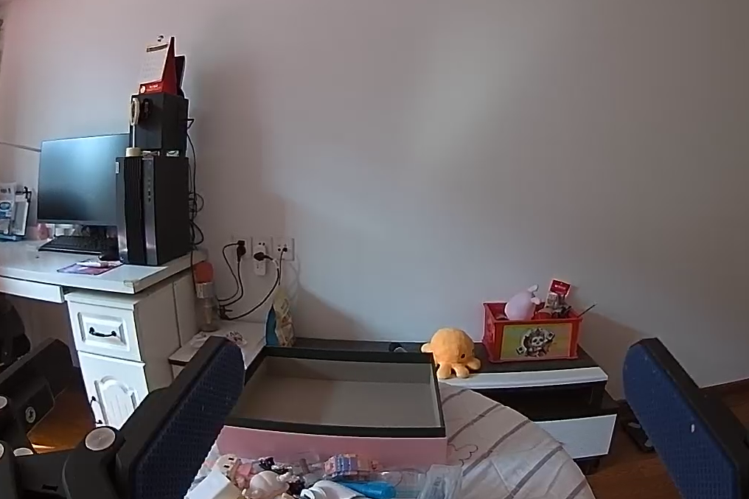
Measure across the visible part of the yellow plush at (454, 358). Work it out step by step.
Physical size ≈ 17.9 cm
Endpoints: (438, 330), (465, 377)
Apparent size = √((465 − 438)² + (377 − 330)²) = 54 px
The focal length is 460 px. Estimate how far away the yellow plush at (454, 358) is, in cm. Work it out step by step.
Distance = focal length × physical size / apparent size = 460 × 17.9 / 54 = 152.5 cm
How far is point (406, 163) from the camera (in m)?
1.67
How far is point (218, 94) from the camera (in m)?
1.61
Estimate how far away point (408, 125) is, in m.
1.67
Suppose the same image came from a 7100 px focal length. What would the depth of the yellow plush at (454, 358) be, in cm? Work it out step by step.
Distance = focal length × physical size / apparent size = 7100 × 17.9 / 54 = 2353.5 cm
